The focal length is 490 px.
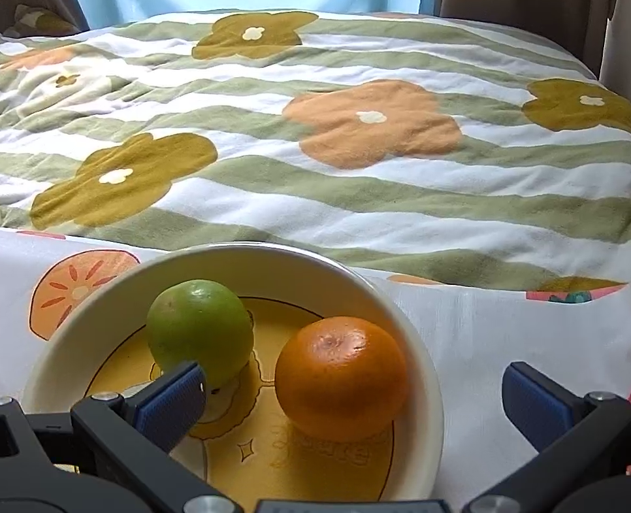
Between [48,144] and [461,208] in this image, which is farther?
[48,144]

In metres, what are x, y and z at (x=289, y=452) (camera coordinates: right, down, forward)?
(-0.013, 0.091, 0.214)

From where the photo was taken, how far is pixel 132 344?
26.0 centimetres

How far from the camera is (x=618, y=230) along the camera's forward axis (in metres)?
0.544

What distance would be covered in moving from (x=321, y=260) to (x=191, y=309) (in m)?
0.076

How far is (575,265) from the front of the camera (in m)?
0.519

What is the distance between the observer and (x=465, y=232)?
1.860 feet

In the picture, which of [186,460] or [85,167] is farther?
[85,167]

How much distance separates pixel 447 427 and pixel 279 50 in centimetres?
92.6

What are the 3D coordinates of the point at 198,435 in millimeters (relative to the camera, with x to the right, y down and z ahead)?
(-58, 87, 223)

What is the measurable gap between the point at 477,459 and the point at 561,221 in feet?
1.489

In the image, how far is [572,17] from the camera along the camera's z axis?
109.2cm

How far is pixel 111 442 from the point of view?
7.4 centimetres

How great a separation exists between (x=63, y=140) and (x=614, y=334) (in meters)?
0.913

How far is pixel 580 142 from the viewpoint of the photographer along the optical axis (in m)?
0.670

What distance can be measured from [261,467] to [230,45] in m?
1.016

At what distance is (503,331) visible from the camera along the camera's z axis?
0.262m

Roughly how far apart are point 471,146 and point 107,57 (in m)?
0.887

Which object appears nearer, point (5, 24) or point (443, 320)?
point (443, 320)

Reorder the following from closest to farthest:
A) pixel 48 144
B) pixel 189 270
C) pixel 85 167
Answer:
pixel 189 270, pixel 85 167, pixel 48 144

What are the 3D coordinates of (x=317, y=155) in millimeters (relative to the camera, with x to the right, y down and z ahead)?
(3, -147, 699)

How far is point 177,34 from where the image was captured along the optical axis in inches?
43.26

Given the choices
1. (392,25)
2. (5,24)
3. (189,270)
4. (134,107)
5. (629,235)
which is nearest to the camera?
(189,270)
